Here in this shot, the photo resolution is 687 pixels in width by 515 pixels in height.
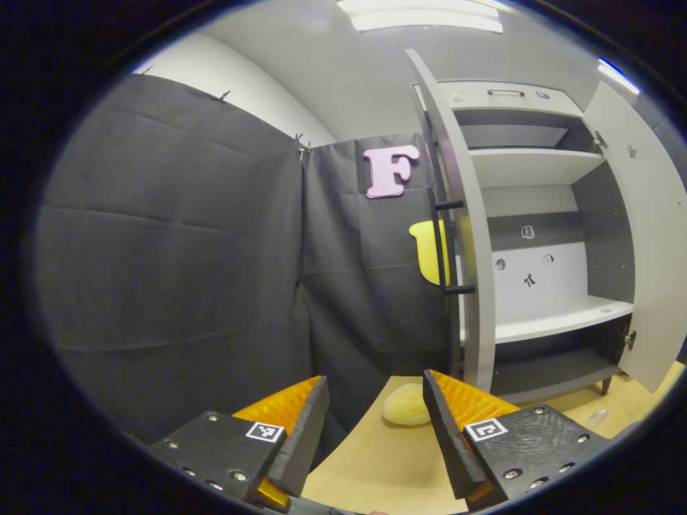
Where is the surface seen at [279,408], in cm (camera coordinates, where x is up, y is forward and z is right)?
(-9.2, 9.6, -3.8)

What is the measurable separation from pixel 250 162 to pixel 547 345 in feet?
4.679

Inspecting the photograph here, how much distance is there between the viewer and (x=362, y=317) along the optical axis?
989 millimetres

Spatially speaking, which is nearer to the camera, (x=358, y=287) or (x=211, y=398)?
(x=211, y=398)

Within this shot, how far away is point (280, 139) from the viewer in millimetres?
1122

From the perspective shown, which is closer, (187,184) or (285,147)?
(187,184)

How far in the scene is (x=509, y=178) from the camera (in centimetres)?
51.3

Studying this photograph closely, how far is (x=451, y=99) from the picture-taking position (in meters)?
0.416

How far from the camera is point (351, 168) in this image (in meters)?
1.161

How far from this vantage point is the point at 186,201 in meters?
0.632

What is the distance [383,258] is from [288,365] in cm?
68.7

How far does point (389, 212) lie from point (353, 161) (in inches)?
16.64

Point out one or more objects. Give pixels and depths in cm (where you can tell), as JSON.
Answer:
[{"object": "grey cabinet", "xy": [531, 167], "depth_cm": 41.4}, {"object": "wooden table", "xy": [373, 458]}]

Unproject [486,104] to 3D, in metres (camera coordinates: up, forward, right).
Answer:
(0.451, 0.368, 0.344)

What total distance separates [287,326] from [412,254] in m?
0.655

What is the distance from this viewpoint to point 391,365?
3.076ft

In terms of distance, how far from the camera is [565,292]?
47.6 centimetres
